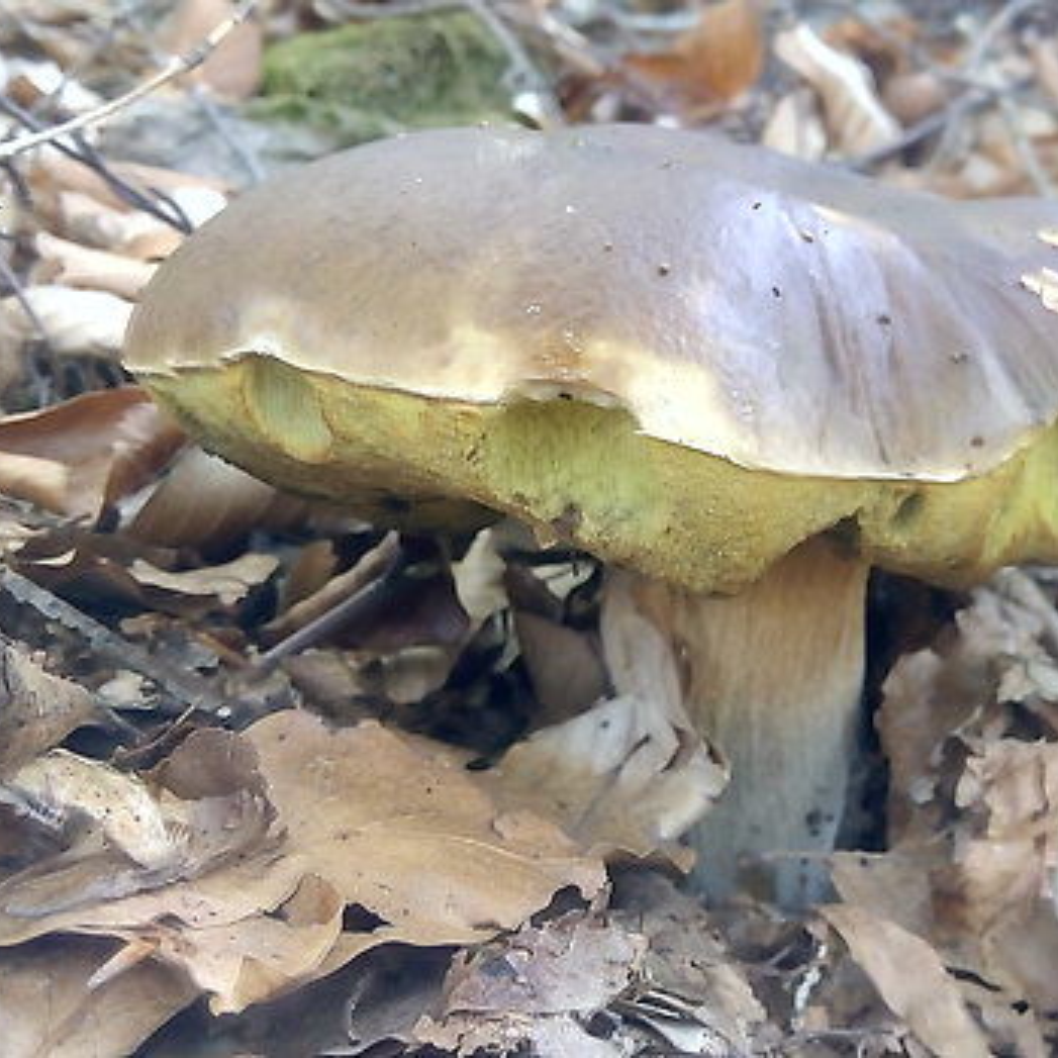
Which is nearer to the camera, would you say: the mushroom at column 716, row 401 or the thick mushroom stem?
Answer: The mushroom.
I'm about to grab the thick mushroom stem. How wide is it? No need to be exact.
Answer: 3 cm.
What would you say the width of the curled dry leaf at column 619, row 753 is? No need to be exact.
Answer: 4 cm.
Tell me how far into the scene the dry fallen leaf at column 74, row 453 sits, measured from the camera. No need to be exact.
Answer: 42 cm.
